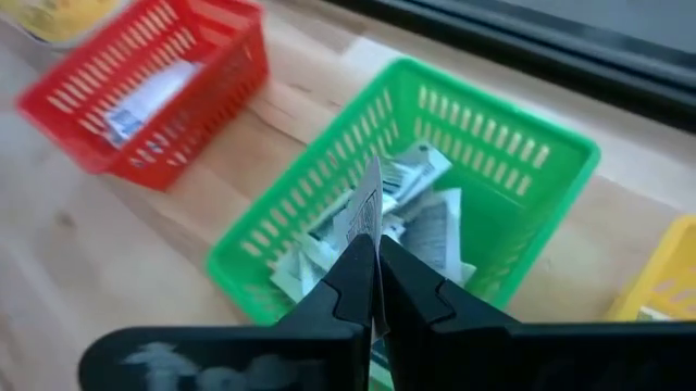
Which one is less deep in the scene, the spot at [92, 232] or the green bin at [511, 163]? the green bin at [511, 163]
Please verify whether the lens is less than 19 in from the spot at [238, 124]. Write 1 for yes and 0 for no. 1
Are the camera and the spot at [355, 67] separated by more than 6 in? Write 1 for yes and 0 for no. 1
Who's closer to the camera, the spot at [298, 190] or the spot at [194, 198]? the spot at [298, 190]
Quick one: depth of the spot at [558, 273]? 7.3 in
